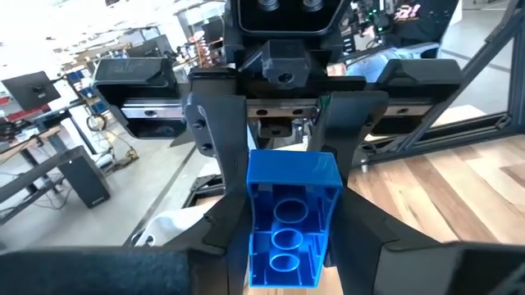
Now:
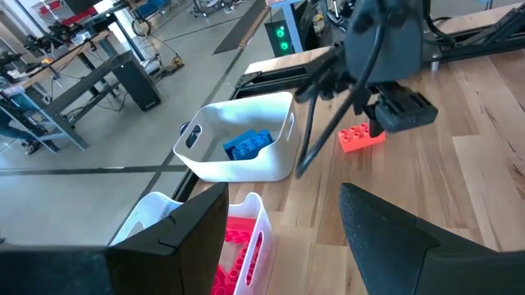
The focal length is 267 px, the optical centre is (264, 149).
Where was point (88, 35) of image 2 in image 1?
[36, 131]
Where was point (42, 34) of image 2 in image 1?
out of view
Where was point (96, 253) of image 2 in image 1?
on the gripper
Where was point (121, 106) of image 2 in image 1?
[63, 204]
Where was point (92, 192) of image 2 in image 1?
out of view
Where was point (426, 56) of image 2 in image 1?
[357, 161]
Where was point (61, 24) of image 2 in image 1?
[7, 120]
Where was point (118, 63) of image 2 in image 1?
[66, 159]
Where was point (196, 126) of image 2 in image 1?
[149, 236]
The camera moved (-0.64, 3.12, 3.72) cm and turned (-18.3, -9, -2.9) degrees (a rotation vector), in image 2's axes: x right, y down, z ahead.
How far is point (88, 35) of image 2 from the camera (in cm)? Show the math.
Match in image 1: (36, 131)
Lens distortion: small
Without the rotation = (36, 131) rotated by (18.3, 9, 2.9) degrees = (90, 37)
Shift in x = 90 - 88 = 2 px, too small to triangulate
Depth by eye ~ 313.0 cm
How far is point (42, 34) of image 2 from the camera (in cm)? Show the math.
Match in image 1: out of view, so can't triangulate
Depth by eye ~ 329.5 cm
